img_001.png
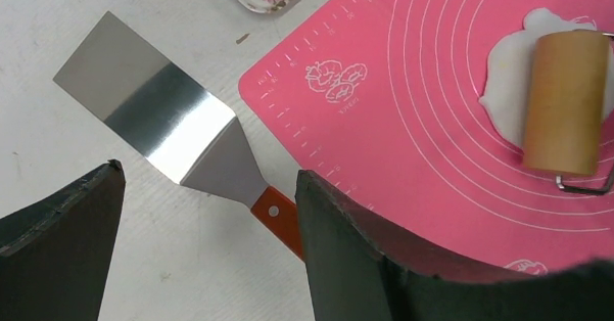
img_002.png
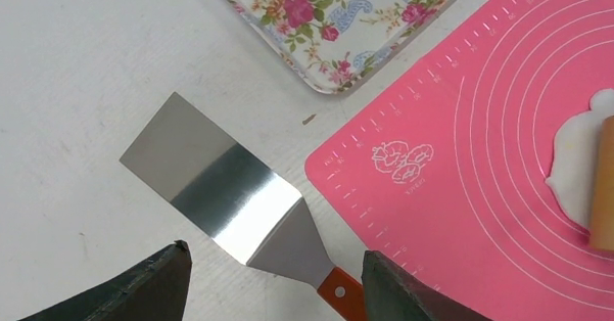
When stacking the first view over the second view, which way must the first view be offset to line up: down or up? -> down
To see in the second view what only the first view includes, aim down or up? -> down
